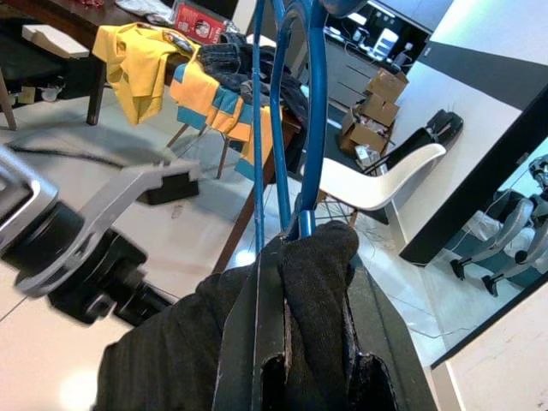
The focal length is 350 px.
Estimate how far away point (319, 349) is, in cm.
6.9
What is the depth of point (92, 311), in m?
0.231
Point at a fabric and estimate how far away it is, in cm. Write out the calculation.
Location: (134, 50)
Edge pixels: (108, 81), (175, 46)
Span in pixels = √((175 - 108)² + (81 - 46)²) = 76 px
True span ≈ 21.6 cm
Distance = focal length · true span / span in pixels = 350 · 21.6 / 76 = 99.5 cm
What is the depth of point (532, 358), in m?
1.011
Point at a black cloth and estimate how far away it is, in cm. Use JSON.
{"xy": [160, 367], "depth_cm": 14.1}
